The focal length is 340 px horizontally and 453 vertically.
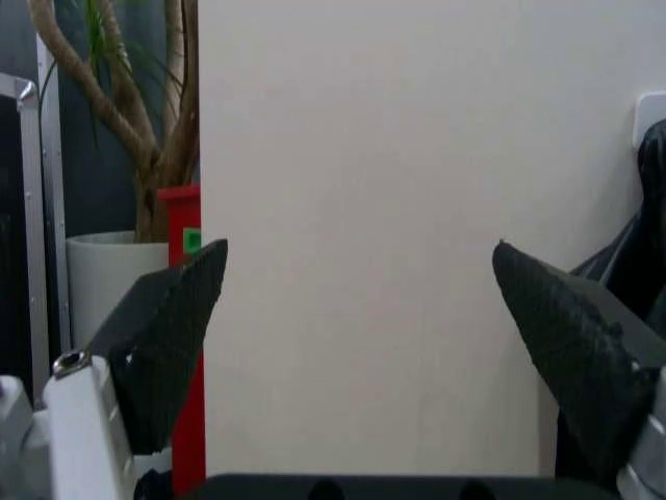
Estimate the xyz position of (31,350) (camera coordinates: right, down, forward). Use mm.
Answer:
(-597, 147, 664)

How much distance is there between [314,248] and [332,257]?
0.027 m

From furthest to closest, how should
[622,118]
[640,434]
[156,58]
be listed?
[156,58], [622,118], [640,434]

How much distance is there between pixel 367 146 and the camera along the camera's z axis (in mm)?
460

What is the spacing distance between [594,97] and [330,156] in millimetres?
326

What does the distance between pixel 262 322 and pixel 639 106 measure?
51.4 centimetres

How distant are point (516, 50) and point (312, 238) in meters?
0.315

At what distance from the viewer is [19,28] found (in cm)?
81.3

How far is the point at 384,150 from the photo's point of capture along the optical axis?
456 millimetres

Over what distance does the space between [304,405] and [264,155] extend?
0.913ft

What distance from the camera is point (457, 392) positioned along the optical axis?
0.448 m

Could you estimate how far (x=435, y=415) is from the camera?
0.455 metres

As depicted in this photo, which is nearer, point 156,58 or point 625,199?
point 625,199

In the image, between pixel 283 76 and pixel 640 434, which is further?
pixel 283 76

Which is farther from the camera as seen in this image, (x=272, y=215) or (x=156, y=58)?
(x=156, y=58)

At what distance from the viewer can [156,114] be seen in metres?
0.966

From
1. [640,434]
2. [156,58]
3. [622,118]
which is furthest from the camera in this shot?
[156,58]

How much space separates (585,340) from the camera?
3.13 inches

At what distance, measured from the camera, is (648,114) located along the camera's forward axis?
391mm

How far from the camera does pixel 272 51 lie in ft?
1.587

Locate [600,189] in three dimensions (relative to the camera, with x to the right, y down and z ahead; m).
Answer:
(0.323, -0.056, 0.405)

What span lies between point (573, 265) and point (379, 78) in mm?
302

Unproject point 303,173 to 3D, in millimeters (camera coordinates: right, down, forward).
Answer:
(-41, -83, 480)
